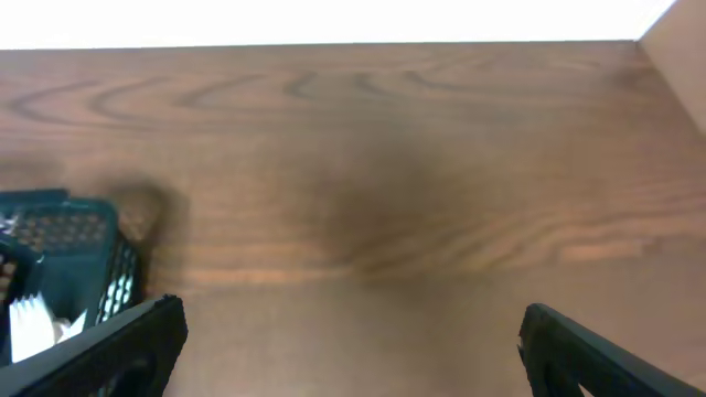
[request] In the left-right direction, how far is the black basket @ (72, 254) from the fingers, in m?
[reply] 0.268 meters left
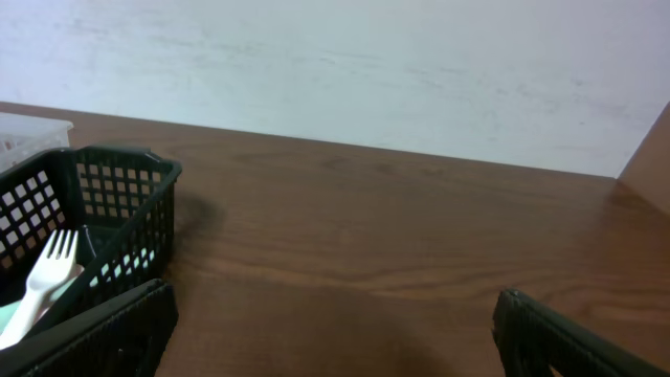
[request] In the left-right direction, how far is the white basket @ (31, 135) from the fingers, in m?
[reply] 0.318 meters left
